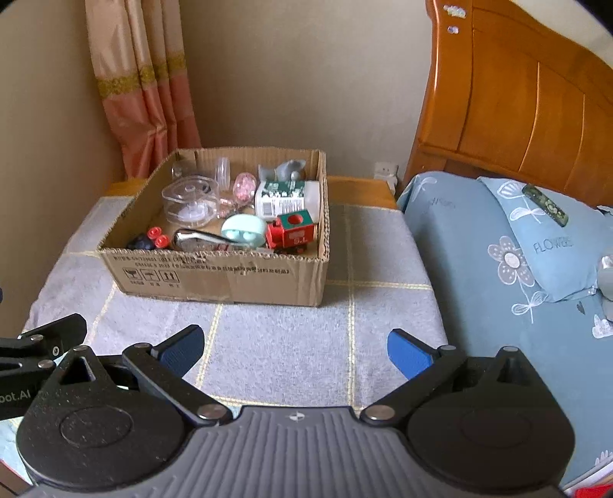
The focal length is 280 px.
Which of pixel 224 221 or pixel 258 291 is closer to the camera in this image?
pixel 258 291

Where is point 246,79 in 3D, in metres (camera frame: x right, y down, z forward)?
(-0.163, -0.608, 0.791)

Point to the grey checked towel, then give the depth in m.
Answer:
(287,345), 0.286 m

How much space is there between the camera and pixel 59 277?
320mm

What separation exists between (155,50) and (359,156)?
760 millimetres

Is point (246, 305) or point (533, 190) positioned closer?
point (246, 305)

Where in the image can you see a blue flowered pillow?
(536, 245)

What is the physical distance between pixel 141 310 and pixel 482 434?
13.62 inches

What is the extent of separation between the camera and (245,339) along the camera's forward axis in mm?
288

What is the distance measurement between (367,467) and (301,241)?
29.9 centimetres

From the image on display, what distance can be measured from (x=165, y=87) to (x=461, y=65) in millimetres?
792

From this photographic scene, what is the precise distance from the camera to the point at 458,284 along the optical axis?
49.3 centimetres

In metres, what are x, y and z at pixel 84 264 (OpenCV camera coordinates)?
(-0.316, 0.001, 0.340)

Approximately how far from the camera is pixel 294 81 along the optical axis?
2.591 feet

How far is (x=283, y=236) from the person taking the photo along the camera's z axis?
0.315 metres

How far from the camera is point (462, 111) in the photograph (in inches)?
23.96

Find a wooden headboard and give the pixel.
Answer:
[517, 96]

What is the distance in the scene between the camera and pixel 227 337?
0.290 metres

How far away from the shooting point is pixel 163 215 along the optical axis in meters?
0.397

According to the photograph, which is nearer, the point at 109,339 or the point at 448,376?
the point at 448,376
